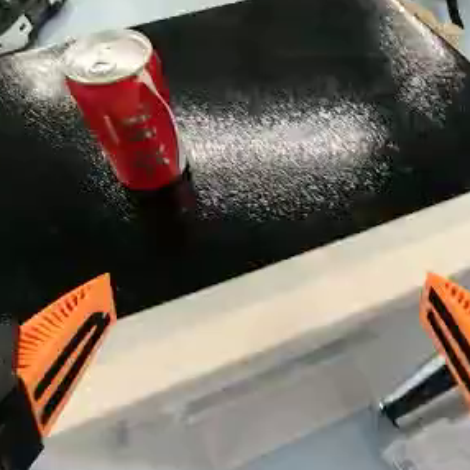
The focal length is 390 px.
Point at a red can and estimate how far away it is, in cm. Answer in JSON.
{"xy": [114, 78], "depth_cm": 22.7}
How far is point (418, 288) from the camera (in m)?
0.248
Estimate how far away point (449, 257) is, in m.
0.258
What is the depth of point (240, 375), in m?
0.229
